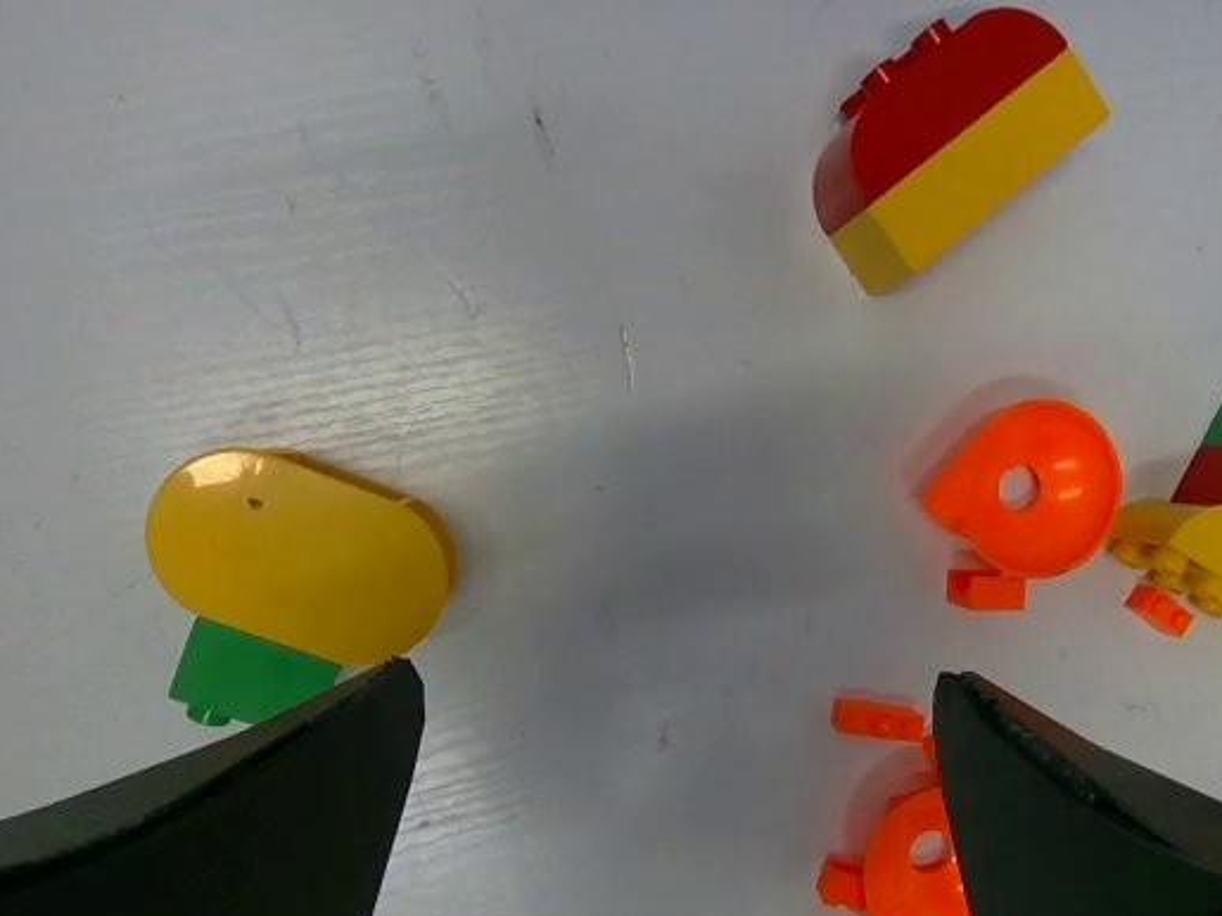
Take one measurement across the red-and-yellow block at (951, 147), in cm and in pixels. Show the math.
Real size: about 4.2 cm
Opposite edges: (884, 64), (998, 204)
Size in pixels = sqrt((998 - 884)^2 + (204 - 64)^2) = 181 px
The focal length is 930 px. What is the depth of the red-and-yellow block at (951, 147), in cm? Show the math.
Depth = focal length * real size / size in pixels = 930 * 4.2 / 181 = 21.6 cm
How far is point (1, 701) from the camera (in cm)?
22.3
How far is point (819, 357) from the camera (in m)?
0.249
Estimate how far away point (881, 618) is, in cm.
26.2
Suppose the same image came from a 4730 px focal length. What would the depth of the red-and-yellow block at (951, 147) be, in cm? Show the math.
Depth = focal length * real size / size in pixels = 4730 * 4.2 / 181 = 109.8 cm
